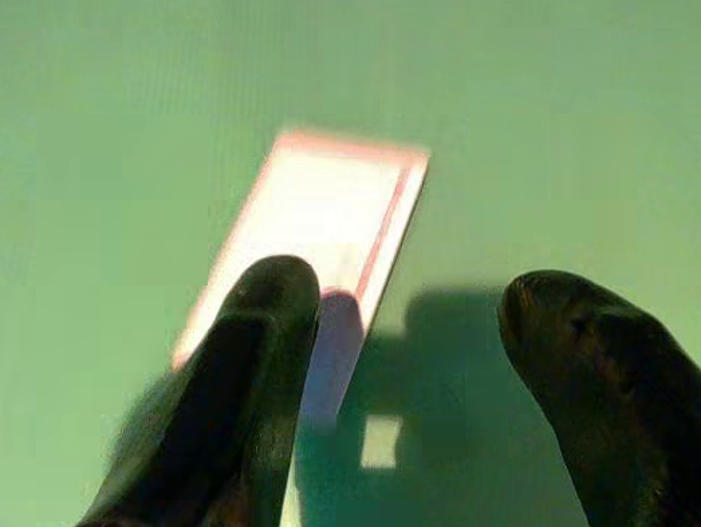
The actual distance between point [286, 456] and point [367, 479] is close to 6.2 centimeters.
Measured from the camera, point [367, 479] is 13.4 centimeters away.
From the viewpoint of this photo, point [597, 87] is 16.8 centimeters away.
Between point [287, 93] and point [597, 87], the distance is 10.2 centimeters.
